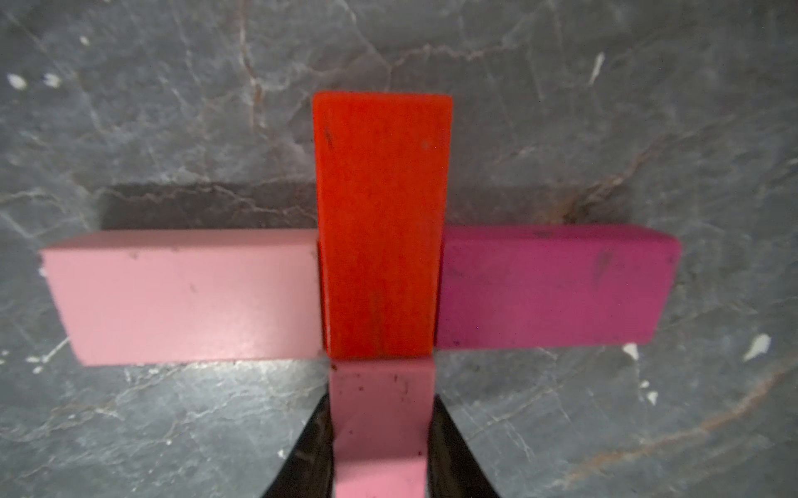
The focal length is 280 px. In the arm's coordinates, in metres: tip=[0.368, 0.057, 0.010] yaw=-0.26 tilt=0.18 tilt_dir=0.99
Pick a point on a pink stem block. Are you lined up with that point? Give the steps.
Pink stem block: at (382, 431)
Spot straight below the gripper: (386, 409)
Gap right in the image ~ -0.002 m
Gap up in the image ~ 0.009 m (measured in the arm's xy plane; from this camera angle, the point appears below the landing spot)
Image right, in the arm's axes = (cos(yaw), sin(yaw)) = (cos(-0.26), sin(-0.26)) = (0.966, -0.257)
Image up, in the arm's axes = (-sin(yaw), cos(yaw)) = (0.257, 0.966)
Move = gap right * image right + gap up * image up = -0.002 * (0.966, -0.257) + 0.009 * (0.257, 0.966) = (0.000, 0.009) m
Goal = tip + move = (0.368, 0.057) + (0.000, 0.009) = (0.368, 0.066) m
Length of the move = sqrt(0.000**2 + 0.009**2) = 0.009 m
Lined up (within 0.02 m)? 0.009 < 0.02, so yes
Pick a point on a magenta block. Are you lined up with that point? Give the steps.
Magenta block: at (552, 285)
Spot straight below the gripper: (386, 409)
Gap right in the image ~ 0.040 m
Gap up in the image ~ 0.049 m
Image right, in the arm's axes = (cos(yaw), sin(yaw)) = (cos(-0.26), sin(-0.26)) = (0.966, -0.257)
Image up, in the arm's axes = (-sin(yaw), cos(yaw)) = (0.257, 0.966)
Move = gap right * image right + gap up * image up = 0.040 * (0.966, -0.257) + 0.049 * (0.257, 0.966) = (0.051, 0.037) m
Goal = tip + move = (0.368, 0.057) + (0.051, 0.037) = (0.419, 0.094) m
Length of the move = sqrt(0.051**2 + 0.037**2) = 0.063 m
Lined up (within 0.02 m)? 0.063 >= 0.02, so no
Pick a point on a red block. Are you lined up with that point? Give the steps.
Red block: at (382, 225)
Spot straight below the gripper: (386, 409)
Gap right in the image ~ -0.003 m
Gap up in the image ~ 0.063 m
Image right, in the arm's axes = (cos(yaw), sin(yaw)) = (cos(-0.26), sin(-0.26)) = (0.966, -0.257)
Image up, in the arm's axes = (-sin(yaw), cos(yaw)) = (0.257, 0.966)
Move = gap right * image right + gap up * image up = -0.003 * (0.966, -0.257) + 0.063 * (0.257, 0.966) = (0.013, 0.062) m
Goal = tip + move = (0.368, 0.057) + (0.013, 0.062) = (0.381, 0.119) m
Length of the move = sqrt(0.013**2 + 0.062**2) = 0.063 m
Lined up (within 0.02 m)? 0.063 >= 0.02, so no
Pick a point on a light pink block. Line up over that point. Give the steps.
Light pink block: at (186, 297)
Spot straight below the gripper: (386, 409)
Gap right in the image ~ -0.048 m
Gap up in the image ~ 0.047 m
Image right, in the arm's axes = (cos(yaw), sin(yaw)) = (cos(-0.26), sin(-0.26)) = (0.966, -0.257)
Image up, in the arm's axes = (-sin(yaw), cos(yaw)) = (0.257, 0.966)
Move = gap right * image right + gap up * image up = -0.048 * (0.966, -0.257) + 0.047 * (0.257, 0.966) = (-0.034, 0.058) m
Goal = tip + move = (0.368, 0.057) + (-0.034, 0.058) = (0.334, 0.115) m
Length of the move = sqrt((-0.034)**2 + 0.058**2) = 0.067 m
Lined up already (within 0.02 m)? 0.067 >= 0.02, so no
